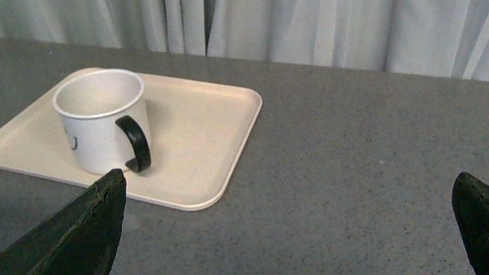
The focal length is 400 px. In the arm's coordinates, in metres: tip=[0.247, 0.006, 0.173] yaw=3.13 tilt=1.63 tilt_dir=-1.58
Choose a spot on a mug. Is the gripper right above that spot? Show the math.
Mug: pixel (99, 104)
Where the gripper would land: below the picture
Error right in the picture ~ -0.199 m
Error up in the picture ~ 0.332 m
Picture right, in the arm's axes = (cos(yaw), sin(yaw)) = (cos(3.13), sin(3.13)) = (-1.000, 0.012)
Picture up, in the arm's axes = (-sin(yaw), cos(yaw)) = (-0.012, -1.000)
Move = error right * picture right + error up * picture up = -0.199 * (-1.000, 0.012) + 0.332 * (-0.012, -1.000) = (0.195, -0.334) m
Goal = tip + move = (0.247, 0.006) + (0.195, -0.334) = (0.442, -0.328) m
Distance to move = sqrt(0.195**2 + (-0.334)**2) = 0.387 m
Lined up (within 0.02 m)? 0.387 >= 0.02, so no
